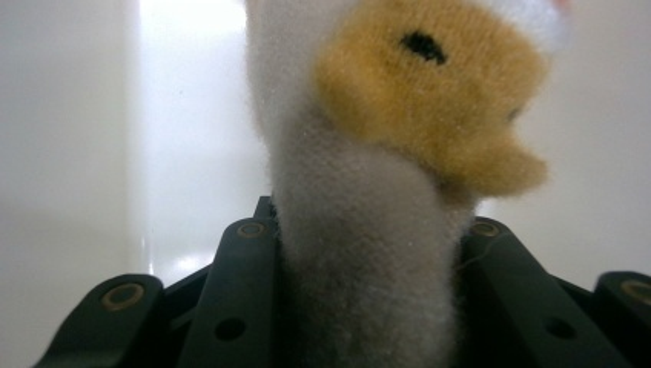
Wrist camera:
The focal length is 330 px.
measured depth of the small plush toy at 369,230 (inches) ... 2.5
depth of the point at 456,276 (inches) ... 2.7
direct distance the point at 456,276–the point at 421,287 (inches) ... 0.4
extra depth of the point at 68,209 over the point at 346,201 (inches) ... 3.4
the point at 421,287 depth (from camera) (inches) ... 2.5
